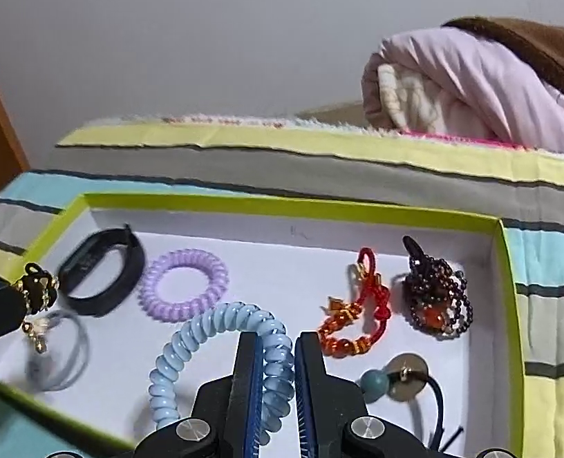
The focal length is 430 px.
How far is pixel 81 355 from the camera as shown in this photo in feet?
0.691

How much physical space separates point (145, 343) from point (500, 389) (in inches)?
7.00

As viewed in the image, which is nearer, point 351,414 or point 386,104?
point 351,414

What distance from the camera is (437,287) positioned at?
0.197m

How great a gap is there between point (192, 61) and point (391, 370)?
117.0 centimetres

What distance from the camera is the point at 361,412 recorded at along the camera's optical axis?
0.086 meters

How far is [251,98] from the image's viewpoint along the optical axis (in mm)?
1268

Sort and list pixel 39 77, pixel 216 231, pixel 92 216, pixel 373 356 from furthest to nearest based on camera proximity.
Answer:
pixel 39 77 → pixel 92 216 → pixel 216 231 → pixel 373 356

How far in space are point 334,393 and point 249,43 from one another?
3.982 feet

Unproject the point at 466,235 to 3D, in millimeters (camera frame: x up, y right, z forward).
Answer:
(-3, 101, 217)

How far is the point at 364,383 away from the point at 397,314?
0.160 ft

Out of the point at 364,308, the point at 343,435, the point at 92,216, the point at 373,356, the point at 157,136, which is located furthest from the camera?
the point at 157,136

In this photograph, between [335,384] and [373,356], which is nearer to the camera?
[335,384]

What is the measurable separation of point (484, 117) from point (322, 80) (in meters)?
0.879

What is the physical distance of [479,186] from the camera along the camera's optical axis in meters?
0.278

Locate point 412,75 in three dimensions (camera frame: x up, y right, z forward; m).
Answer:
(0.217, 0.184, 0.556)

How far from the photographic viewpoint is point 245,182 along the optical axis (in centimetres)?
31.7

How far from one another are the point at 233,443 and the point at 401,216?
0.174 m

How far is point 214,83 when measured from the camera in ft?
3.982

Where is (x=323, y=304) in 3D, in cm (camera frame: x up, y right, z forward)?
(-3.9, 2.2, 22.1)

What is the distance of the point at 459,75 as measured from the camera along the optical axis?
0.476 meters

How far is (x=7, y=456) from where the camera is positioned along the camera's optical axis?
0.542 feet

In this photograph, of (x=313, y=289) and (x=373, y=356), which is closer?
(x=373, y=356)
